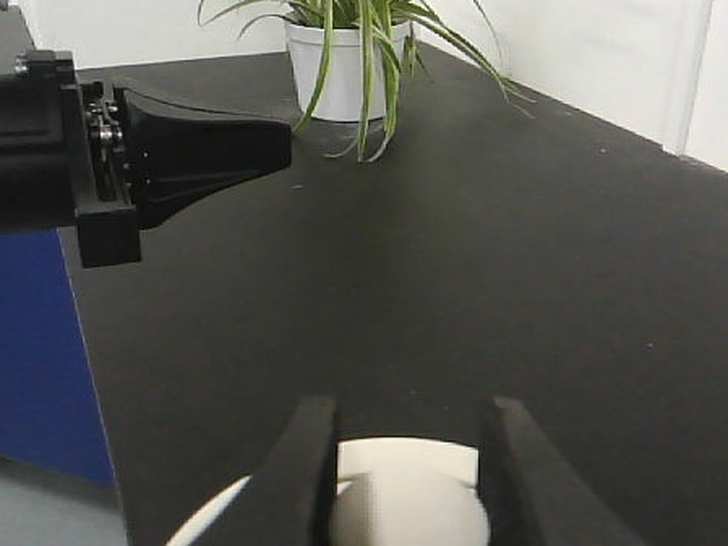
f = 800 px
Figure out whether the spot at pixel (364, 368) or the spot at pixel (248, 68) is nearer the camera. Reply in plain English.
Of the spot at pixel (248, 68) and the spot at pixel (364, 368), the camera is closer to the spot at pixel (364, 368).
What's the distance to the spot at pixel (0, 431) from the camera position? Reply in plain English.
From the viewpoint of this photo, the spot at pixel (0, 431) is 1.483 m away.
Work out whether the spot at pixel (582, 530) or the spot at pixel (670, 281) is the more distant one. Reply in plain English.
Between the spot at pixel (582, 530) and the spot at pixel (670, 281), the greater distance from the camera belongs to the spot at pixel (670, 281).
